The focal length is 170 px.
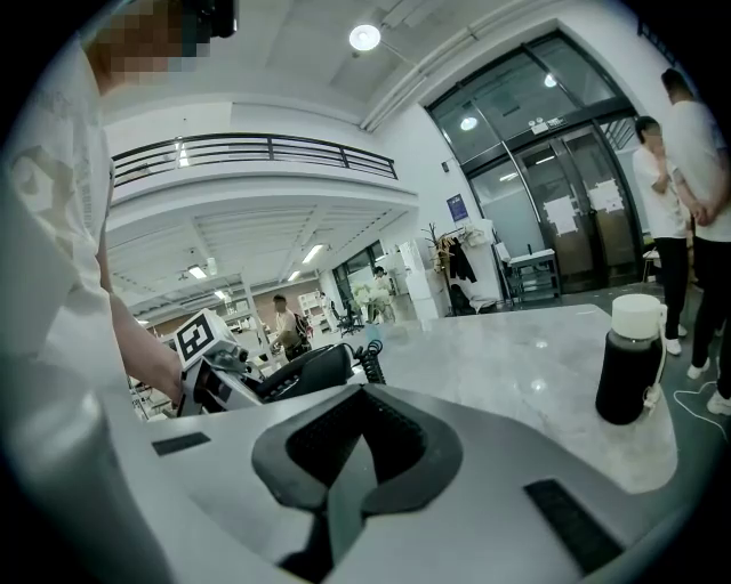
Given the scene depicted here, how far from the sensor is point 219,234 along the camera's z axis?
7.409 feet

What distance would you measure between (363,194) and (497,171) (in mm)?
2412

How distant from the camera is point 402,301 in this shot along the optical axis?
12.301 feet

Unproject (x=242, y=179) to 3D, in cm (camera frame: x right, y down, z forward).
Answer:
(-142.8, -134.7, 153.1)

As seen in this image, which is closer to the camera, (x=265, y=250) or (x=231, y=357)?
(x=231, y=357)

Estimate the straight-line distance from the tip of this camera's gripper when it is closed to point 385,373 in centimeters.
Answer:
44.0

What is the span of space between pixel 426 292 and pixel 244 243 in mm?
3569

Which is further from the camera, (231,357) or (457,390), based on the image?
(457,390)

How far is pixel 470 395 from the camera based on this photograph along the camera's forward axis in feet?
0.954

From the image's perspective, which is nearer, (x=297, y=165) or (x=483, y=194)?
(x=297, y=165)

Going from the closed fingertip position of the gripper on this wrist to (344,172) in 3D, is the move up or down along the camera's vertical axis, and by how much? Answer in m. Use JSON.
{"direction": "up", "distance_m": 1.873}

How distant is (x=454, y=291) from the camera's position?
2930 mm

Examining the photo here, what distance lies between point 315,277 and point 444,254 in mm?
3589

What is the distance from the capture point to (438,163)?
265.5 cm

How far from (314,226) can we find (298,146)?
55.99 inches

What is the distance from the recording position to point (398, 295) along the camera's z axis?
3793 mm

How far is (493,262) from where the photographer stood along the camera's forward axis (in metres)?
2.498

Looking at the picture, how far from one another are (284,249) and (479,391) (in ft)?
14.452

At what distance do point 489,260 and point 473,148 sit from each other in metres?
2.111

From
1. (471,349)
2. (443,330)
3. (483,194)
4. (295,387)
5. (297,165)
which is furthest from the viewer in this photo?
(483,194)

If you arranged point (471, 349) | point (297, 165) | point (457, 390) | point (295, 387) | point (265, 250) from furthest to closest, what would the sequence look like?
point (265, 250) > point (297, 165) > point (471, 349) > point (457, 390) > point (295, 387)

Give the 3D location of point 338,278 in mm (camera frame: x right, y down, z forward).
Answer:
(-756, -460, 4731)

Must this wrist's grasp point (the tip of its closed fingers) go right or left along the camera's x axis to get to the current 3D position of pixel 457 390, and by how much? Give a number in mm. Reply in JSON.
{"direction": "right", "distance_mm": 204}

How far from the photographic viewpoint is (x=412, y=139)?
9.222ft

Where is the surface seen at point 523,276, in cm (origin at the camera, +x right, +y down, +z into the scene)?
(279.4, -33.6, 243.3)

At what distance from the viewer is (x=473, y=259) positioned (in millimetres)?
2671

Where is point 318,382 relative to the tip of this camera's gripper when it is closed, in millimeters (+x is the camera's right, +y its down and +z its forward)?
(-52, 55, 90)
